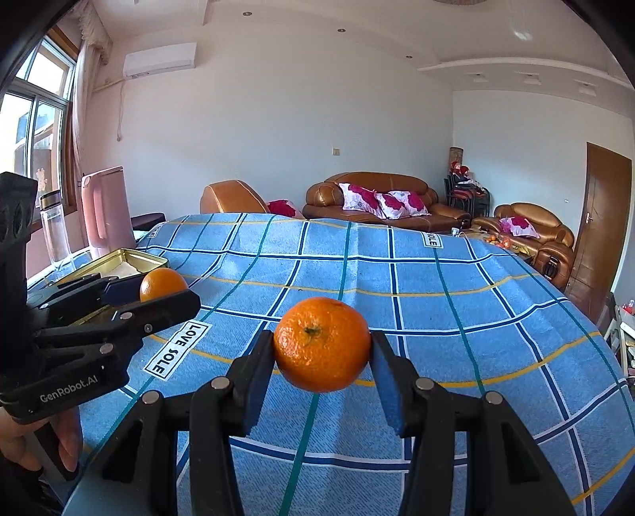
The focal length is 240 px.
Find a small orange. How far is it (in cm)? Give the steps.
Position in the image: (322, 337)
Edges: (274, 345), (370, 345)
Span in the image = 370 - 274 = 96 px
True span ≈ 4.3 cm
Distance = focal length * true span / span in the image = 240 * 4.3 / 96 = 10.8 cm
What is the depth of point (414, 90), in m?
2.83
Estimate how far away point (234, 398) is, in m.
0.07
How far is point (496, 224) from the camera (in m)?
2.50
